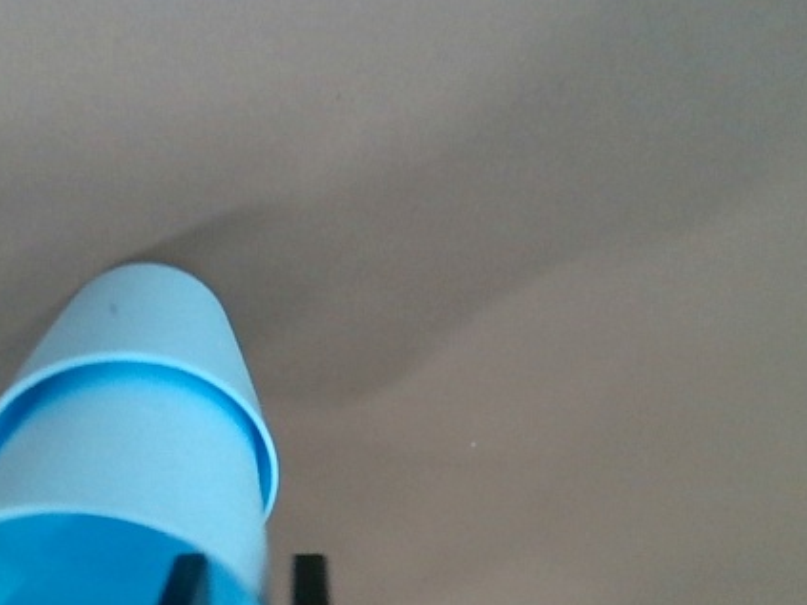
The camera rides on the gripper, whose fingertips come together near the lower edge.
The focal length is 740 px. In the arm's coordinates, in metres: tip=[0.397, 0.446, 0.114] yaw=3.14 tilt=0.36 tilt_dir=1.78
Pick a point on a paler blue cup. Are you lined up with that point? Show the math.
Paler blue cup: at (124, 457)
Spot straight below the gripper: (251, 590)
Offset right in the image ≈ -0.022 m
Offset up in the image ≈ 0.042 m
Image right, in the arm's axes = (cos(yaw), sin(yaw)) = (cos(3.14), sin(3.14)) = (-1.000, 0.002)
Image up, in the arm's axes = (-sin(yaw), cos(yaw)) = (-0.002, -1.000)
Move = offset right * image right + offset up * image up = -0.022 * (-1.000, 0.002) + 0.042 * (-0.002, -1.000) = (0.022, -0.042) m
Target = tip + move = (0.397, 0.446) + (0.022, -0.042) = (0.419, 0.404) m
Length of the move = sqrt(0.022^2 + (-0.042)^2) = 0.047 m
Lined up (within 0.02 m)? 0.047 >= 0.02, so no
